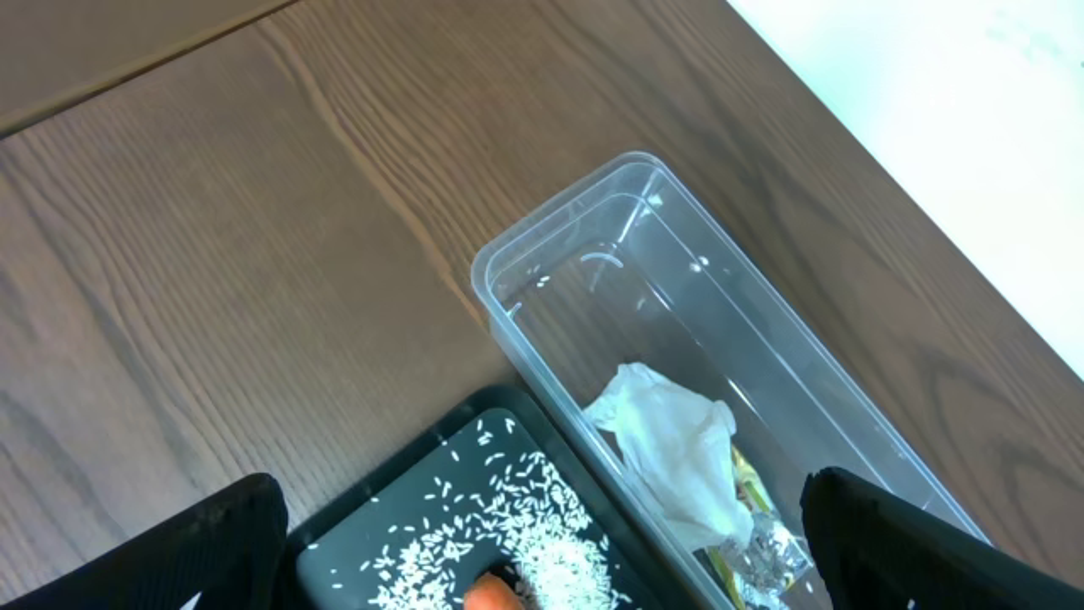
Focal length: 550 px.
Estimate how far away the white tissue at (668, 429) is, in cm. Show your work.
True size ≈ 13.3 cm
Edges: (625, 364), (746, 546)
Size in pixels = √((746 - 625)² + (546 - 364)²) = 219 px
Depth = focal length × true size / size in pixels = 550 × 13.3 / 219 = 33.4 cm
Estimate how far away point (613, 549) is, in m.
0.349
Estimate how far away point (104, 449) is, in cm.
32.5
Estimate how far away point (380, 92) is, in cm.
42.2
